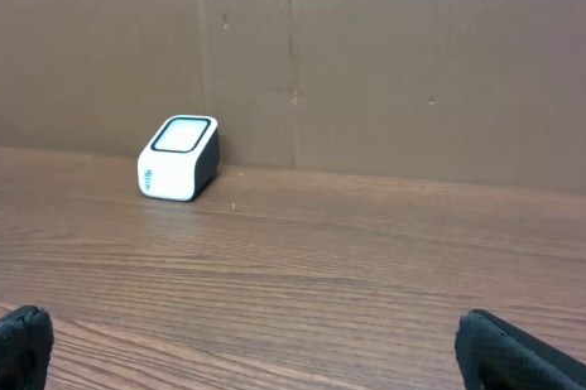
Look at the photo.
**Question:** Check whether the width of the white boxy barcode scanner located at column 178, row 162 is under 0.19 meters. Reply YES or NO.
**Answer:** YES.

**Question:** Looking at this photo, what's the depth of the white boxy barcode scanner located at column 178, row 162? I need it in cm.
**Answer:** Maybe 55.8 centimeters.

